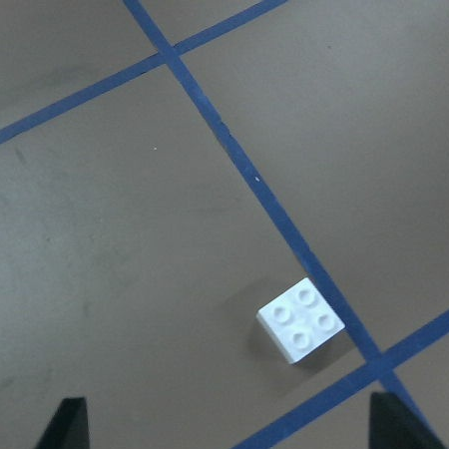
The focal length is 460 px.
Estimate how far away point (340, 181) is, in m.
0.28
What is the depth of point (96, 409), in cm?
24.8
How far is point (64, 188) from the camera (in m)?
0.29
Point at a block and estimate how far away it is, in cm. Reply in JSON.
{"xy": [302, 320], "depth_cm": 23.8}
